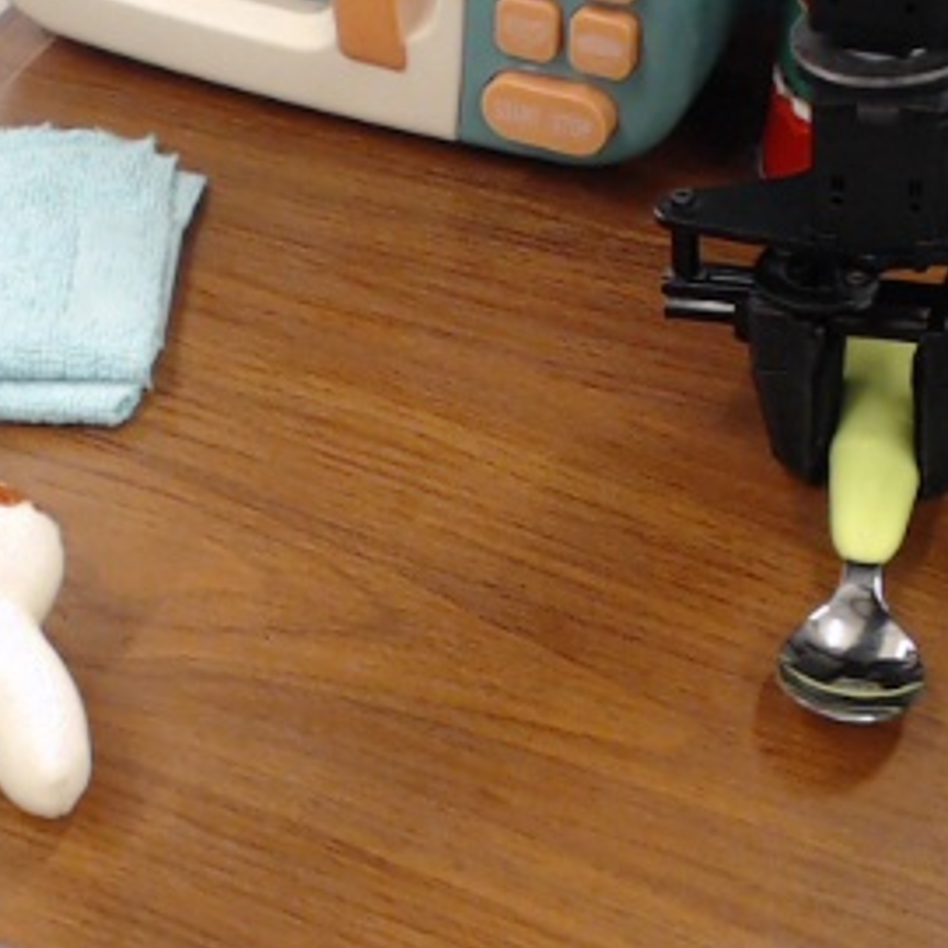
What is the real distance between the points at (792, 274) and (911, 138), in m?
0.048
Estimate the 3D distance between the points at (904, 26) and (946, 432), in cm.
9.9
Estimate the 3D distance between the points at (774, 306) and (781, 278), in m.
0.008
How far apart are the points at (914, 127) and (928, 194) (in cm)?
1.6
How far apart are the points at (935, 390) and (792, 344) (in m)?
0.033
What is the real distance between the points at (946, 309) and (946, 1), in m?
0.078
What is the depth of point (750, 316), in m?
0.478
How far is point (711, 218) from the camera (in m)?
0.475
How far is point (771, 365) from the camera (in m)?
0.484
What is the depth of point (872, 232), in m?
0.454
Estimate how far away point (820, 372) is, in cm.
49.6
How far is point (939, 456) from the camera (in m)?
0.485
